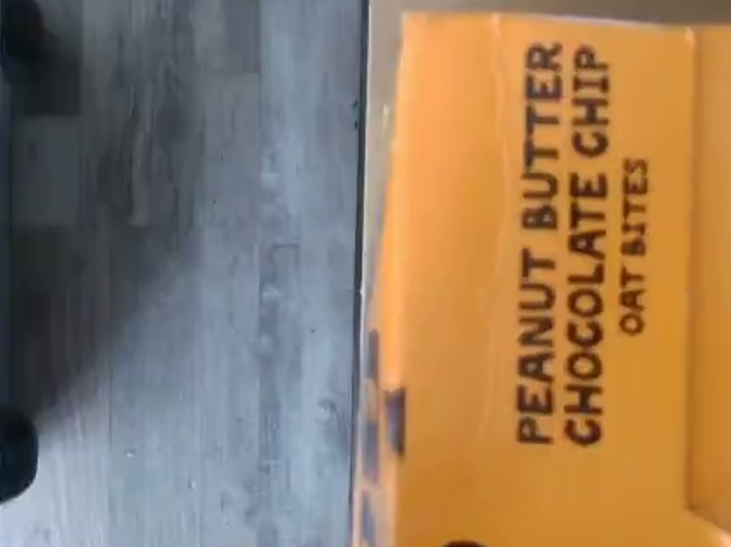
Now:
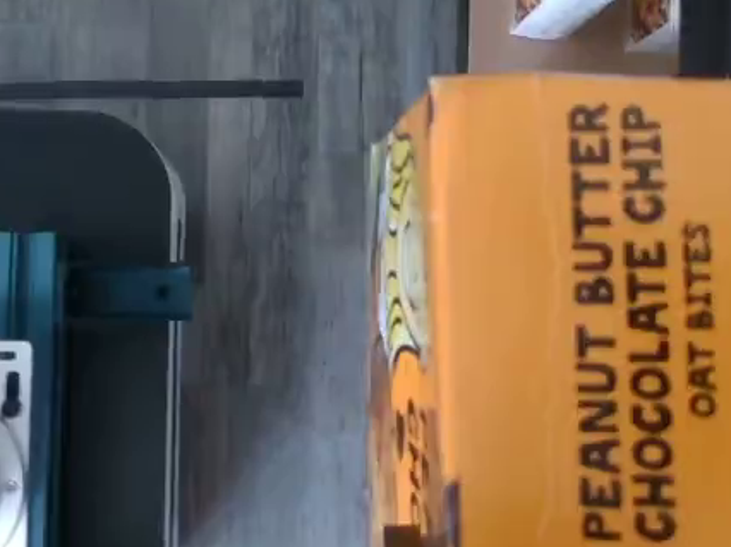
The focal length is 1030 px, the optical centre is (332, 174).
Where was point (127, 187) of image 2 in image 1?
out of view
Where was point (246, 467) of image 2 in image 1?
[129, 313]
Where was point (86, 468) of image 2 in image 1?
out of view
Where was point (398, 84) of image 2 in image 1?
out of view
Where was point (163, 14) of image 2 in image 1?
out of view
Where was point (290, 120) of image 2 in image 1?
out of view
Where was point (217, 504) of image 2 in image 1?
[97, 353]
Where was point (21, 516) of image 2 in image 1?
out of view
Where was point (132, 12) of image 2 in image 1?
out of view
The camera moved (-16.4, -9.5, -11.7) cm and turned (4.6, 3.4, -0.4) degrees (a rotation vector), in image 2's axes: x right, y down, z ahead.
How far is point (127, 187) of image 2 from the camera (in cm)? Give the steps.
In image 1: out of view, so can't triangulate
Depth ≈ 77.9 cm
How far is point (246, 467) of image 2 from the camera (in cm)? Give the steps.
In image 1: (129, 313)
Lens distortion: small
Without the rotation = (129, 313) rotated by (-4.6, -3.4, 0.4) degrees = (60, 399)
Parallax in x = 60 − 246 = -186 px
Pixels from centre = 60 − 332 = -272 px
Depth = (focal length × move right − pixels from centre × move ahead) ÷ parallax = (1030 × (-16.4) − (-272) × (-11.7)) ÷ (-186) = (-16892 − 3182.4) ÷ (-186) = -20074.4 ÷ (-186) = 107.9 cm
